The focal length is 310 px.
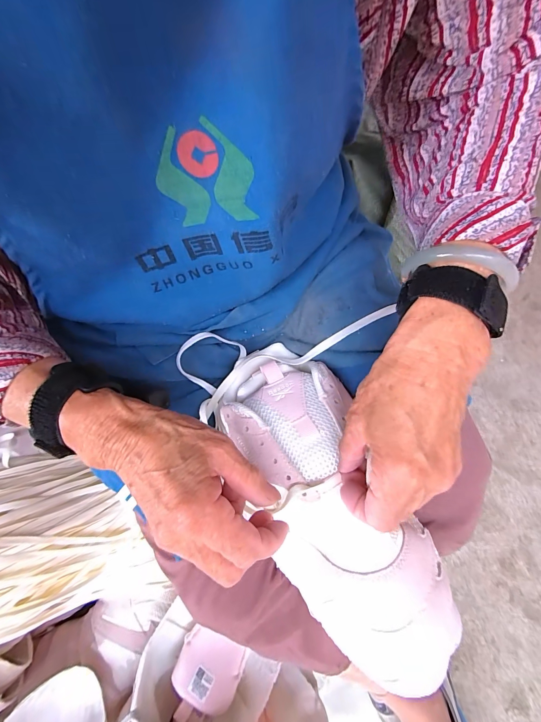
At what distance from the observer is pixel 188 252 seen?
0.248 meters

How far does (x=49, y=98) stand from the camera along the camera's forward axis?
13.9cm

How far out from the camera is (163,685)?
1.318 ft

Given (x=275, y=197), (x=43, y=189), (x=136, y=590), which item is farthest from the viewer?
(x=136, y=590)

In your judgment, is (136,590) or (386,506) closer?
(386,506)

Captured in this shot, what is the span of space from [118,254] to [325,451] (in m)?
0.221

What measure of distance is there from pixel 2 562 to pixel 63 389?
12.22 inches

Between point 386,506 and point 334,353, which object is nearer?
point 386,506

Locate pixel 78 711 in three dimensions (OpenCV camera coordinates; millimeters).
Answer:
(-244, 444, 388)

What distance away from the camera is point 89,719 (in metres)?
0.383

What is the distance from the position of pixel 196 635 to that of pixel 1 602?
23.7cm

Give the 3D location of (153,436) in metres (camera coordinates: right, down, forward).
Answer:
(-0.072, 0.046, 0.188)

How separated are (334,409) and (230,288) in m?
0.140

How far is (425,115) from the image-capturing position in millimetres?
231

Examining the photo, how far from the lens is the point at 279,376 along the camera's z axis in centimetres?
28.8

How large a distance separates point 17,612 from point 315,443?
419 millimetres

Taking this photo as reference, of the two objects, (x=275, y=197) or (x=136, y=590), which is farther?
(x=136, y=590)

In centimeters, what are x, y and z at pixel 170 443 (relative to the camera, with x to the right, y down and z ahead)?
(-6.1, 5.0, 18.6)

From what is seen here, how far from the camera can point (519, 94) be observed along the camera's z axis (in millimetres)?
179

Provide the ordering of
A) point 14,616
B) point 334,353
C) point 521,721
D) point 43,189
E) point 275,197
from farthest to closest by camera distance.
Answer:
1. point 521,721
2. point 14,616
3. point 334,353
4. point 275,197
5. point 43,189

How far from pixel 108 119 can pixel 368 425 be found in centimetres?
22.0

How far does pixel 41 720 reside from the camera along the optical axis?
36.9 centimetres

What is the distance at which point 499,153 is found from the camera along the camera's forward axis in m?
0.181
